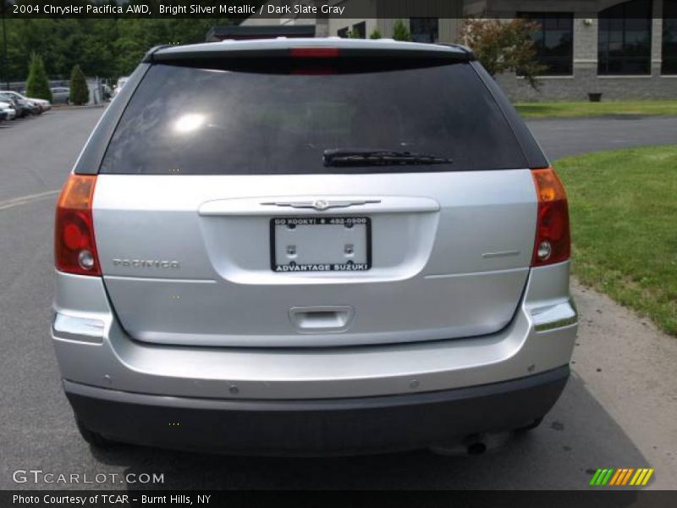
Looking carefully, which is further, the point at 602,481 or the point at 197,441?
the point at 602,481

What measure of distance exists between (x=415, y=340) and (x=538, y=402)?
21.4 inches

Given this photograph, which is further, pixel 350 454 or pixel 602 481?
pixel 602 481

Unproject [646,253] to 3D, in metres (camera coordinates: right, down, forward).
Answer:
(2.75, 0.00, 6.68)

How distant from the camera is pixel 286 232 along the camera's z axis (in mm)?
2635

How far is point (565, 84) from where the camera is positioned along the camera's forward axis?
1801 inches

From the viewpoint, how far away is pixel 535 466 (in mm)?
3459

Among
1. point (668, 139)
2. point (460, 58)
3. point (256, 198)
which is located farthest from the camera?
point (668, 139)

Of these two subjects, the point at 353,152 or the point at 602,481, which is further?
the point at 602,481

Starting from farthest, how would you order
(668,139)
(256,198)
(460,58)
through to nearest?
(668,139)
(460,58)
(256,198)

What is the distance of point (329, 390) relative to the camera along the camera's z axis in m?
2.58

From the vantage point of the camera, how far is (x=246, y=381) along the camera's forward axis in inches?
101

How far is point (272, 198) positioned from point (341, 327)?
0.52 m

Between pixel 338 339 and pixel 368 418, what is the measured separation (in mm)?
292

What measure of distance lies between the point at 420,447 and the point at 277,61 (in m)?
1.57

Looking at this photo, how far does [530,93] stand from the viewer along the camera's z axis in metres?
45.3

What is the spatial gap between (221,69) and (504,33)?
33.1 metres

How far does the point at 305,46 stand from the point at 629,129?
23.5 m

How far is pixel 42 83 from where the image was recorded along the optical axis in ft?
190

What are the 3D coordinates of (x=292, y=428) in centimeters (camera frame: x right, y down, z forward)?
(-16, 61, 260)

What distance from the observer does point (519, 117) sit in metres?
3.01

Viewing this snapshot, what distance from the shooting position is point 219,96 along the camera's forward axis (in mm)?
2873

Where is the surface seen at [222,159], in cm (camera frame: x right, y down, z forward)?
(-42, -34, 272)
